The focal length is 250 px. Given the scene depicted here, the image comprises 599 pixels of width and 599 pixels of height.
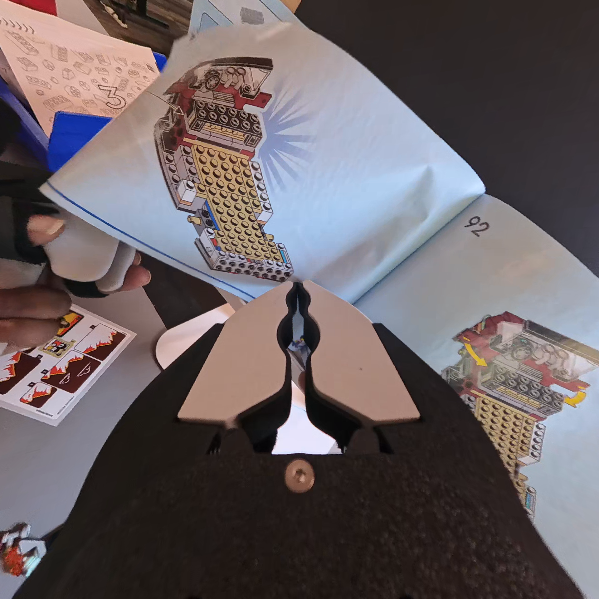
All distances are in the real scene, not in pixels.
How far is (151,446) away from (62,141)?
15.11 inches

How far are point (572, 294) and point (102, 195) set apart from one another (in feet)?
0.65

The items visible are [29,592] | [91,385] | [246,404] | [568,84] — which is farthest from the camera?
[91,385]

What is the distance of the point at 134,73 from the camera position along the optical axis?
40.0 centimetres

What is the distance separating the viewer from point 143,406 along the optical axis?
0.218 ft

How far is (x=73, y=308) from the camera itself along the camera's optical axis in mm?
258

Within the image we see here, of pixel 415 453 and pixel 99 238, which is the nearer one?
pixel 415 453

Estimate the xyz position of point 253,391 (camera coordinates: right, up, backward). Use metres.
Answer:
(-0.013, -0.026, -0.071)

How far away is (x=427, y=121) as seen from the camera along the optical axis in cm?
11.1

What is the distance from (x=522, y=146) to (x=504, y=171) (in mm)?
10

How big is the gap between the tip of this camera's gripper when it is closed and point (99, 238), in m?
0.12

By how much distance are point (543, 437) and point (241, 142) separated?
19.1 centimetres

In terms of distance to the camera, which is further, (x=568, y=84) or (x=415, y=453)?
(x=568, y=84)

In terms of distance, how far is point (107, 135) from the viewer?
11.1 centimetres

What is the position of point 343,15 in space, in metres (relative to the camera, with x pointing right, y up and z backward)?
(0.022, 0.140, -0.124)

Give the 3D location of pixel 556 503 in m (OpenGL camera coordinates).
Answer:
(0.122, -0.097, -0.120)

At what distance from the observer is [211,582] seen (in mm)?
38

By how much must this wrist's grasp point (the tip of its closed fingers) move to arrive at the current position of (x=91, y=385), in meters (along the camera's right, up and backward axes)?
(-0.191, -0.087, -0.087)

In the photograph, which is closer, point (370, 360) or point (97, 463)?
point (97, 463)

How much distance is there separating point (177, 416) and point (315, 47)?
144 millimetres

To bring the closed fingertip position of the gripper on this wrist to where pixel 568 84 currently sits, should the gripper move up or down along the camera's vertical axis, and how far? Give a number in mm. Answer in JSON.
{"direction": "up", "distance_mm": 74}

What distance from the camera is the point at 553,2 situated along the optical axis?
94mm

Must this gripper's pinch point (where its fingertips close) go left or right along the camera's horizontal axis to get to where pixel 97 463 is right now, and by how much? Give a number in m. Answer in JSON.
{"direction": "left", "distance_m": 0.044}

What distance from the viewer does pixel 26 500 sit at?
17.9cm

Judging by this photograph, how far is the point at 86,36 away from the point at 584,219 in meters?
0.61

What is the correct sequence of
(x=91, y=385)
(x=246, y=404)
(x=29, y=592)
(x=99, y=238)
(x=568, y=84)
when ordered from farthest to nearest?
(x=91, y=385) > (x=99, y=238) > (x=568, y=84) > (x=246, y=404) > (x=29, y=592)

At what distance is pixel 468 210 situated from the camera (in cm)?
10.9
